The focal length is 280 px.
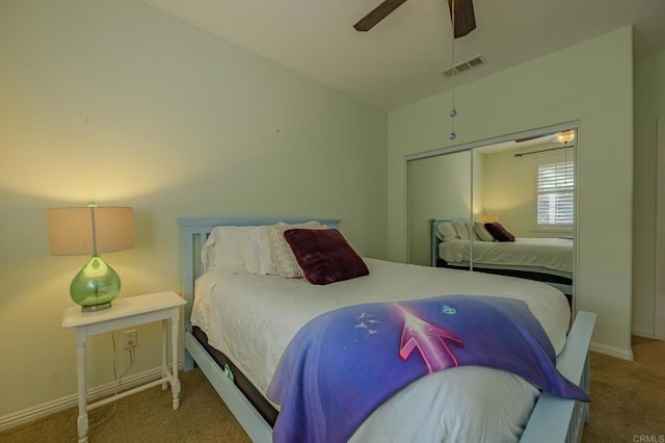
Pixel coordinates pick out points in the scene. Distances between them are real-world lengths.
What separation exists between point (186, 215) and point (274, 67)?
1.60 metres

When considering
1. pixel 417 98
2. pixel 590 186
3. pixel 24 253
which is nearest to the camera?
pixel 24 253

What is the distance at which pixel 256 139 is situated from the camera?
2475 mm

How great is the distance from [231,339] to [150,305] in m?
0.55

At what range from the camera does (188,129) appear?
6.88ft

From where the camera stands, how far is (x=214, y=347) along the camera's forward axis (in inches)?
62.6

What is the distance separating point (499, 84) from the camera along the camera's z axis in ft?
9.22

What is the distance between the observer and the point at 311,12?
2.00 m

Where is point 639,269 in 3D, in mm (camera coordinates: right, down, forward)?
(2874, 452, 2607)

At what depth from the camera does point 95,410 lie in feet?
5.34

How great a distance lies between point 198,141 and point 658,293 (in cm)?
418

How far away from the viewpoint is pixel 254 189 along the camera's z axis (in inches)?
97.0

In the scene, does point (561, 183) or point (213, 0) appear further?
point (561, 183)

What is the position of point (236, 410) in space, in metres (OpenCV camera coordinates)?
(-0.45, 0.89, 1.31)

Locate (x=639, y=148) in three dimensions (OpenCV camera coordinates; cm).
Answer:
(286, -68, 259)

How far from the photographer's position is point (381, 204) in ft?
12.3

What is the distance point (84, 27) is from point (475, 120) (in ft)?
10.8

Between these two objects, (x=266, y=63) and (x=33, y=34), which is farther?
(x=266, y=63)

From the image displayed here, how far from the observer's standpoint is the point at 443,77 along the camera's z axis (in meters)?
2.90

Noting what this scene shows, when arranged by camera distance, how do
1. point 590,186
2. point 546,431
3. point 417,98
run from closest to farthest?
point 546,431 < point 590,186 < point 417,98

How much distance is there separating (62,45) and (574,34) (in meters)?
3.62

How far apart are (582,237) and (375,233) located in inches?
79.4

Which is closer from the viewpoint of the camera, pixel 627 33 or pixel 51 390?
pixel 51 390
